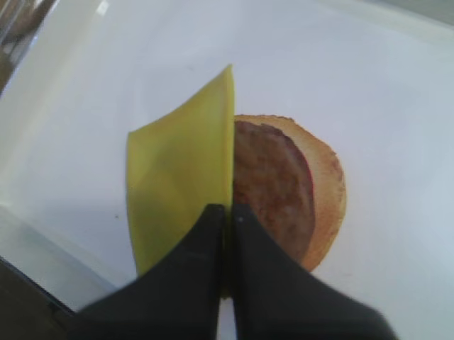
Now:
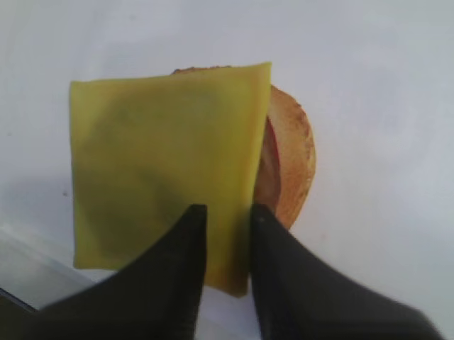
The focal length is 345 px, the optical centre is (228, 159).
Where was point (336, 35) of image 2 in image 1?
[368, 93]
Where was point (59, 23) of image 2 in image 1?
[126, 68]
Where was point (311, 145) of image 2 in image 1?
[343, 189]
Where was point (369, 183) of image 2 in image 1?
[396, 228]
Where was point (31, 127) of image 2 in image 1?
[93, 155]
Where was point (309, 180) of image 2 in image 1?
[340, 221]
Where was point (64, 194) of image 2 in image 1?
[116, 216]
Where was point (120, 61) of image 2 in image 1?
[176, 103]
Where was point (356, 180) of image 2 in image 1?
[383, 224]
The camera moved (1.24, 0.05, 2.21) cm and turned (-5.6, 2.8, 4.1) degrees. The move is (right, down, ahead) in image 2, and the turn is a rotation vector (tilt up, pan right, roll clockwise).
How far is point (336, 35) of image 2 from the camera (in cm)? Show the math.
In image 1: (368, 93)
Lens distortion: small
With the camera's turn undone = (368, 93) rotated by (5.6, -2.8, -4.1) degrees = (346, 49)
Parallax in y = 49 - 35 = 14 px
Pixels from centre = 49 - 159 = -110 px
Depth = (focal length * move down - pixels from centre * move ahead) / parallax = (345 * 0.05 - (-110) * 2.21) / 14 = (17.25 - (-243.1)) / 14 = 260.35 / 14 = 18.6 cm
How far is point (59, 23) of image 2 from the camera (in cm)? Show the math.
In image 1: (126, 68)
Lens distortion: small
With the camera's turn undone = (126, 68) rotated by (5.6, -2.8, -4.1) degrees = (96, 38)
Parallax in x = 96 - 59 = 37 px
Pixels from centre = 96 - 228 = -132 px
Depth = (focal length * move right - pixels from centre * move ahead) / parallax = (345 * 1.24 - (-132) * 2.21) / 37 = (427.8 - (-291.72)) / 37 = 719.52 / 37 = 19.4 cm
